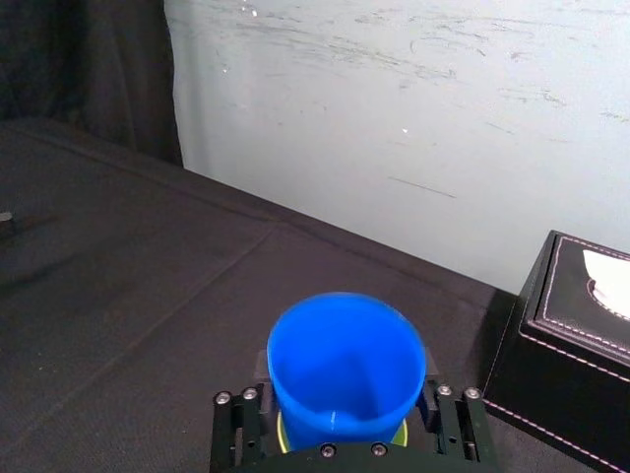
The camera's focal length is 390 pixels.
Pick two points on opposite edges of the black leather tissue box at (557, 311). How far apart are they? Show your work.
Physical size: about 16.1 cm
Edge pixels: (557, 232), (557, 447)
Apparent size = 447 - 232 = 215 px
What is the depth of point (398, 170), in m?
0.685
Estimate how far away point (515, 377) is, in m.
0.258
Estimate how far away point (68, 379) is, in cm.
28.8
